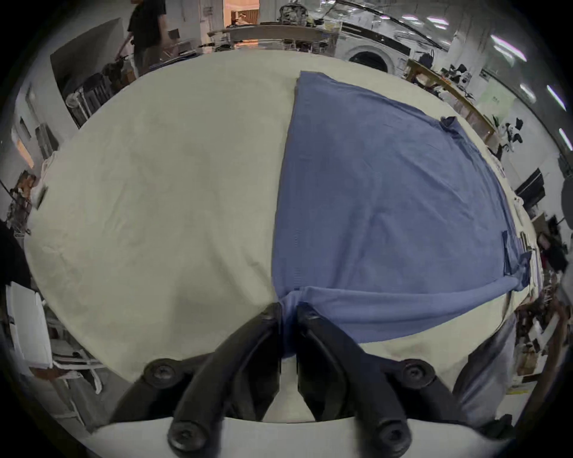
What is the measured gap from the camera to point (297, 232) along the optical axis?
15.8 centimetres

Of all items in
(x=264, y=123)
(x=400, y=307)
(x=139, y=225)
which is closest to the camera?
(x=139, y=225)

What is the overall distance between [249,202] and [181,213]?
0.062 m

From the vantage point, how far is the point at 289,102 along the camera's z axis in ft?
0.693

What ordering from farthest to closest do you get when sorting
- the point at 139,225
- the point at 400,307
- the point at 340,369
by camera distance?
the point at 400,307 → the point at 139,225 → the point at 340,369

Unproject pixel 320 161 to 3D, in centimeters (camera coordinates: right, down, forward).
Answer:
(3.8, -7.7, 18.0)

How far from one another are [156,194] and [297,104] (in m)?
0.224

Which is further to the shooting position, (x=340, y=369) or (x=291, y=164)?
(x=291, y=164)

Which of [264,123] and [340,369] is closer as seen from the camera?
[340,369]

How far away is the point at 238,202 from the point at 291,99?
20.3 cm

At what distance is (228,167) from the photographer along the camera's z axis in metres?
0.150

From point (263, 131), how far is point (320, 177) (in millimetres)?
85

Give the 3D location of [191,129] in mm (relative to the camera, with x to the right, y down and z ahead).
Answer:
(-121, -127, 169)

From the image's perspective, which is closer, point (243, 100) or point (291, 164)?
point (291, 164)

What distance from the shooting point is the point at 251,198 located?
5.65 inches

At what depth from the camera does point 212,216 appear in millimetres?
132

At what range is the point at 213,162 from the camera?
15.1cm

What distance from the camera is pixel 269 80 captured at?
0.250 meters

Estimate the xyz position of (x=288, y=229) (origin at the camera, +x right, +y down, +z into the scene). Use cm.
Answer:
(0.2, 0.0, 15.8)

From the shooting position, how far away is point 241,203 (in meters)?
0.140

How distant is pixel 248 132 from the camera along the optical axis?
0.564 feet

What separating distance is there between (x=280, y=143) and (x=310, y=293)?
158mm

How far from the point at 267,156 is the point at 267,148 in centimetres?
1.2
